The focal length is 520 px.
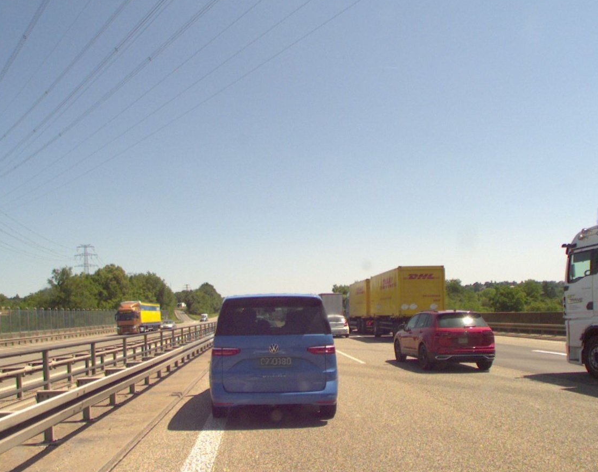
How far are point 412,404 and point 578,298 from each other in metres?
6.60

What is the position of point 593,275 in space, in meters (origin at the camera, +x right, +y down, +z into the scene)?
(6.65, 0.96, 12.51)

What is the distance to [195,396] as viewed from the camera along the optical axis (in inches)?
376

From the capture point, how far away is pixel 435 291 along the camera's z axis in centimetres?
2875

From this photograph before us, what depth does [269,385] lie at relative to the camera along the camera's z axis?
23.0ft

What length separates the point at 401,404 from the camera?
8.64 metres

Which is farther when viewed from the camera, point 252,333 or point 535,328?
point 535,328

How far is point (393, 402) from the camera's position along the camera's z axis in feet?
28.9

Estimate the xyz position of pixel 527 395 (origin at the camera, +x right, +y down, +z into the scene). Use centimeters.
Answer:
(410, 287, 952)

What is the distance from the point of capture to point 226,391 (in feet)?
23.0

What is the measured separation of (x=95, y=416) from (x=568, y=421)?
667 cm

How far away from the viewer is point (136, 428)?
649cm

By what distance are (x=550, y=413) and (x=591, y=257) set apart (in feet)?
20.2

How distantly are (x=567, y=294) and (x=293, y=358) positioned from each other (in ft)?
30.0

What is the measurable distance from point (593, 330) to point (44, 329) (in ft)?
183

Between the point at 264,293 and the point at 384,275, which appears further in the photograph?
the point at 384,275

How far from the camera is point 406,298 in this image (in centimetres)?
2859

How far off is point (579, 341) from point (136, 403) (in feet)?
34.0

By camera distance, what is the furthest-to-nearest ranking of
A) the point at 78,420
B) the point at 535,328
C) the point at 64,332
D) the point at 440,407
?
1. the point at 64,332
2. the point at 535,328
3. the point at 440,407
4. the point at 78,420

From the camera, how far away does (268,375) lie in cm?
708

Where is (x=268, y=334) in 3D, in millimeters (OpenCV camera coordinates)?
(-448, 1374, 7211)

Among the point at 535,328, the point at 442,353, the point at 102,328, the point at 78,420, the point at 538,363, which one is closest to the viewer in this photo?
the point at 78,420

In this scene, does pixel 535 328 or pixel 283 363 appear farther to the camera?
pixel 535 328
